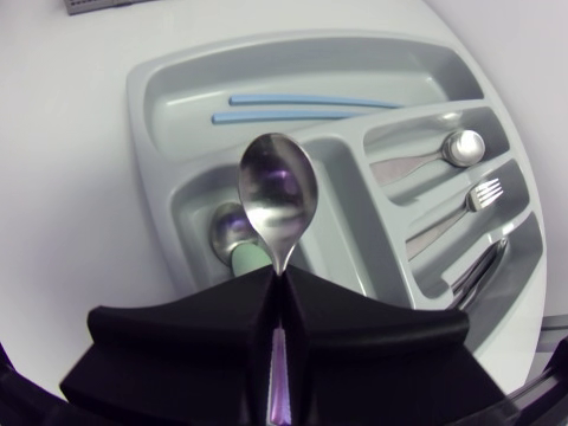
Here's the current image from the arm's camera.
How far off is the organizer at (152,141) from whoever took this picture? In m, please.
Looks like 0.135 metres.
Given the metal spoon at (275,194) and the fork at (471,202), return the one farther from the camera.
the fork
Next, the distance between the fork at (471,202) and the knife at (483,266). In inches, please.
Estimated: 2.8 inches.
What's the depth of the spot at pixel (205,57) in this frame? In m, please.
The camera is 0.152 metres from the spot at pixel (205,57).
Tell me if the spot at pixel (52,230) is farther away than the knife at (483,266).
No
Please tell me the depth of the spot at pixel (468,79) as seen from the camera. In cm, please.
The camera is 24.1 centimetres from the spot at pixel (468,79).
